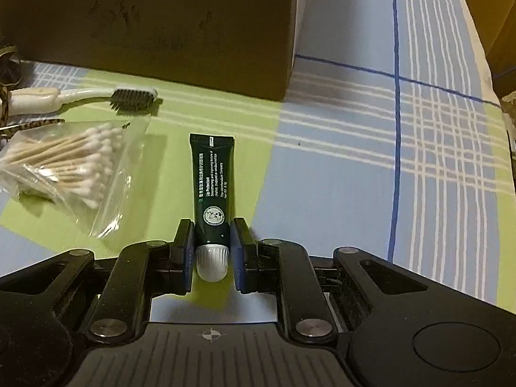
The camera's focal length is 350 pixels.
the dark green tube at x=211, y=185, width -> The physical width of the dark green tube at x=211, y=185 comes out to 0.7 in.
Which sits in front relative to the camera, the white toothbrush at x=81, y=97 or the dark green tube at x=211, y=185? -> Between the white toothbrush at x=81, y=97 and the dark green tube at x=211, y=185, the one closer to the camera is the dark green tube.
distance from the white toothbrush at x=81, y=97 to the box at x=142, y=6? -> Measured point to point, the white toothbrush at x=81, y=97 and the box at x=142, y=6 are 3.4 in apart.
